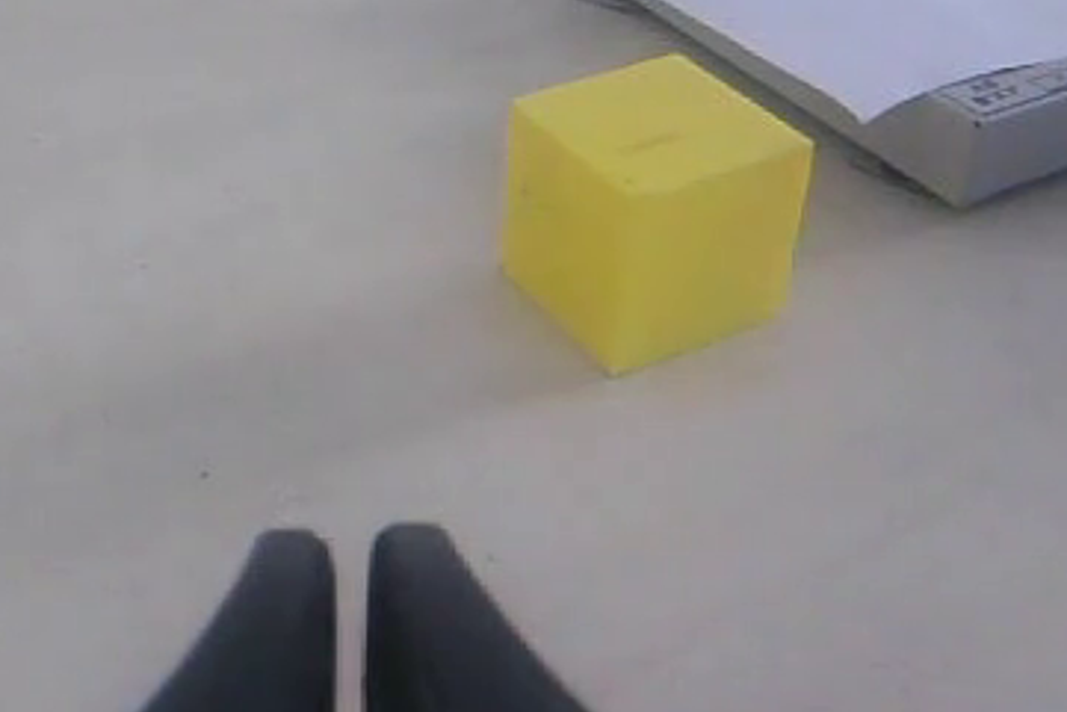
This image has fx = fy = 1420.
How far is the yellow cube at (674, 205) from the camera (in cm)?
40.4
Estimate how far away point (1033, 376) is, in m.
0.40
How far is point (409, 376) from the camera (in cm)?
40.3
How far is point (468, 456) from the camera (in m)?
0.38
